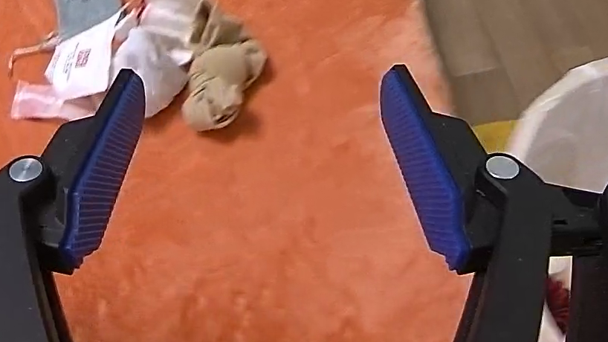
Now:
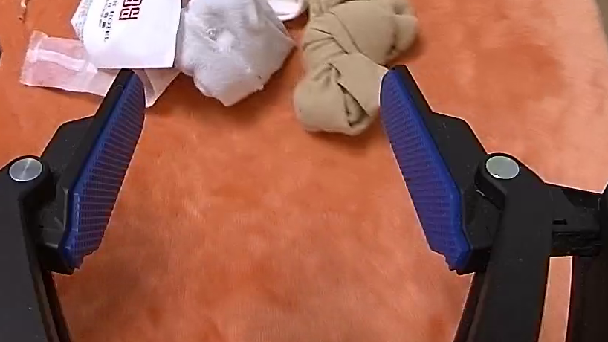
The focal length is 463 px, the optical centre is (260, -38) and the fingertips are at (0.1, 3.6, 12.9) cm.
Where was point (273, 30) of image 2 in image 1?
[172, 69]
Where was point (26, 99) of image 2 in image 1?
[14, 126]
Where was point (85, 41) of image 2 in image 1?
[54, 84]
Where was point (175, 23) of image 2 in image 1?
[107, 65]
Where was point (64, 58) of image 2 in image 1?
[41, 97]
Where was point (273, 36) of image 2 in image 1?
[172, 73]
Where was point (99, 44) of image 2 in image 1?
[63, 84]
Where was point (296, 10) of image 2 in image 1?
[189, 57]
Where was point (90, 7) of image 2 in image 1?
[57, 62]
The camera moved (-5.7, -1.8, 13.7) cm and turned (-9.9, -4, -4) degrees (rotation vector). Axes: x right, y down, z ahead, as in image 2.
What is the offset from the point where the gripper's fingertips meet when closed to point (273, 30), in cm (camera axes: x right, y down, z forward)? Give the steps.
In image 1: (172, 69)
Lens distortion: too large to triangulate
Depth ≈ 22.3 cm
Right of the camera = (x - centre x) * depth / focal length = (273 - 260) * 22.3 / 463 = 0.6 cm
Down from the camera = (y - centre y) * depth / focal length = (30 - (-38)) * 22.3 / 463 = 3.3 cm
From the fingertips = (right, down, depth) - fingertips = (0.6, 3.3, 22.3) - (0.1, 3.6, 12.9) = (0.5, -0.3, 9.4) cm
Would the fingertips close on that exact spot? no
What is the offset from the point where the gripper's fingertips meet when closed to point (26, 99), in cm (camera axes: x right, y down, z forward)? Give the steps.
In image 1: (14, 126)
Lens distortion: too large to triangulate
Depth ≈ 26.2 cm
Right of the camera ≈ -15.1 cm
Down from the camera ≈ 8.8 cm
From the fingertips = (right, down, depth) - fingertips = (-15.1, 8.8, 26.2) - (0.1, 3.6, 12.9) = (-15.2, 5.2, 13.3) cm
Would the fingertips close on that exact spot? no
